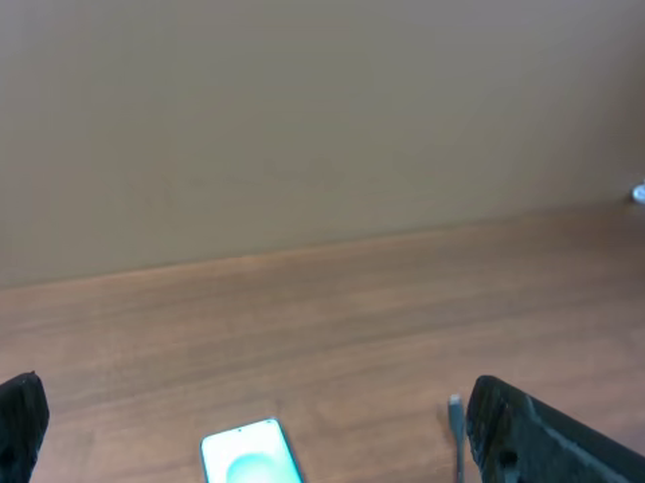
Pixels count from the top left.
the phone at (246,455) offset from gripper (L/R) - left 14 mm
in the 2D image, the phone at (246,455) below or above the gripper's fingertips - below
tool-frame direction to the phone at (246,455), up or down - down
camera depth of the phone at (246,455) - 348 mm
